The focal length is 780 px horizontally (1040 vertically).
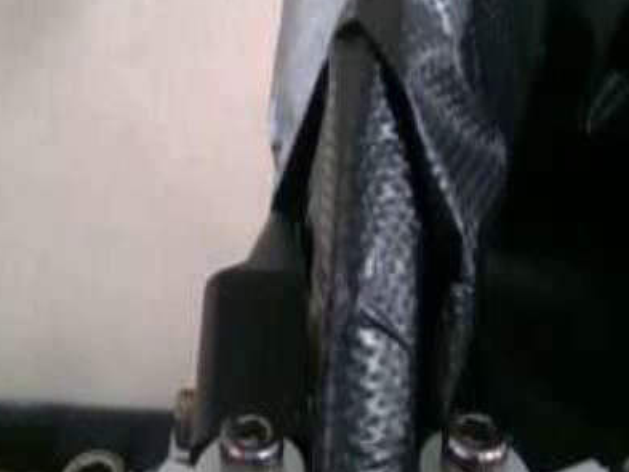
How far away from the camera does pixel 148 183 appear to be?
1.347 ft

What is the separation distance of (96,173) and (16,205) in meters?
0.045

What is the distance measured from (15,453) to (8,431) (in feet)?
0.050

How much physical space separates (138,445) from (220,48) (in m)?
0.237

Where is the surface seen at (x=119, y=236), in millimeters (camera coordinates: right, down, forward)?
(-108, 0, 425)

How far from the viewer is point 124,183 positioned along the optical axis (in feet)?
1.336

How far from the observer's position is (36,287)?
43.2 cm

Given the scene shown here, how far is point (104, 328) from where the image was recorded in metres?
0.460

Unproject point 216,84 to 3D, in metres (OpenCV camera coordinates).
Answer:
(-0.049, -0.057, 0.387)

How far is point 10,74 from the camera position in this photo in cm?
36.0

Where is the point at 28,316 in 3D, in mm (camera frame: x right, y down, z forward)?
(-167, 35, 441)

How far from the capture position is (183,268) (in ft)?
1.461

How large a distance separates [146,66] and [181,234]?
8.5 centimetres

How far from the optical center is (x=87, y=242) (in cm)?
42.3

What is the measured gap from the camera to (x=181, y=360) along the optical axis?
48.8 cm

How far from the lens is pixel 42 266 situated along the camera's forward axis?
1.395ft
